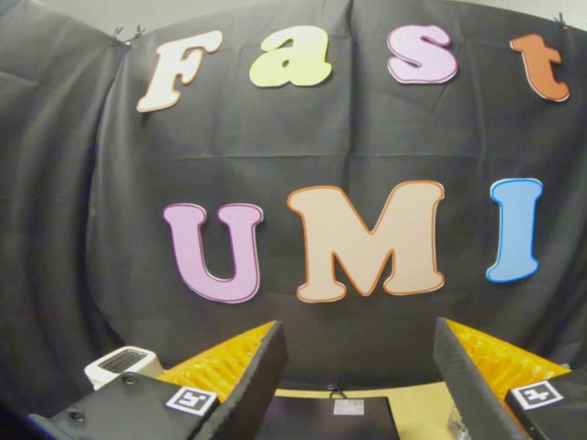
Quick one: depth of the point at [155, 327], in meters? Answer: 0.825 m
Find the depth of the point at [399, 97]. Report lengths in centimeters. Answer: 64.2 cm
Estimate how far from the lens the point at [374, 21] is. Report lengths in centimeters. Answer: 66.0 cm
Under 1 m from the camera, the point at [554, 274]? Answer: yep
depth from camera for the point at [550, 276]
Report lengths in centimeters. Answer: 56.0 cm
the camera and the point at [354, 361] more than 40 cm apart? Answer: yep
